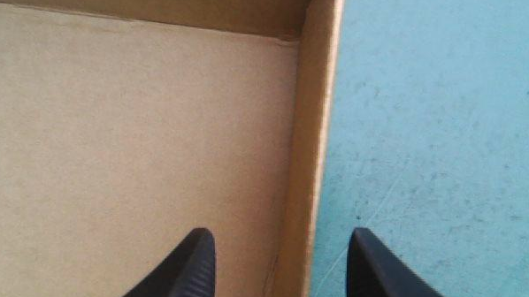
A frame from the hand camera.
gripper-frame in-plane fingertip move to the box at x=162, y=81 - Left: 2.5 inches, then up: 0.8 inches.
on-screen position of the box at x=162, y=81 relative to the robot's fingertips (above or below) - Above.
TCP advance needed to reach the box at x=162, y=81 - 5.2 inches.
